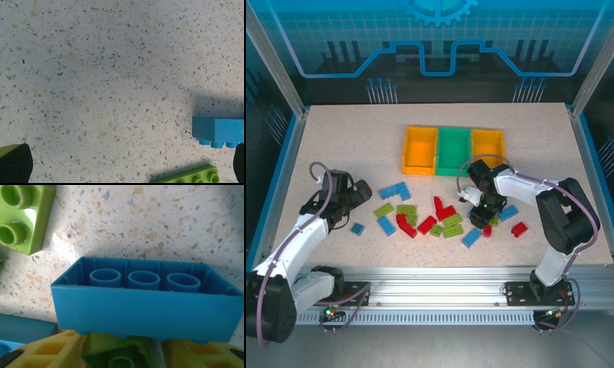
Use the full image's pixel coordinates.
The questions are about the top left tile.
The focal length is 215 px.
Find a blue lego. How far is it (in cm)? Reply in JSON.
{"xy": [235, 130], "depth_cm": 17.5}
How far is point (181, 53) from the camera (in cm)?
20.6
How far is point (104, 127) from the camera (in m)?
0.175
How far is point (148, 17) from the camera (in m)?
0.200
